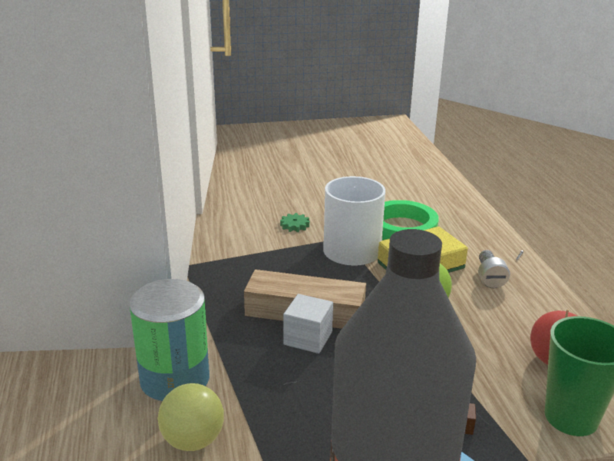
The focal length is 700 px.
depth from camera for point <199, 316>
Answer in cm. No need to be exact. ~70 cm
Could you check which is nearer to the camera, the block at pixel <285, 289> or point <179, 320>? point <179, 320>
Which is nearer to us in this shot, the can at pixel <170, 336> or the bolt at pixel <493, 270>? the can
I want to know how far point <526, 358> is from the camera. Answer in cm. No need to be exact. ~80 cm
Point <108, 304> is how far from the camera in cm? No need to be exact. ~78 cm
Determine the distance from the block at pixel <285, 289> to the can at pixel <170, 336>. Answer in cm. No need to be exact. ~20 cm
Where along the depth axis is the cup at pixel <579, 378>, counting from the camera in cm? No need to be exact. ~65 cm
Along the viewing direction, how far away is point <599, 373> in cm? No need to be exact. ~64 cm
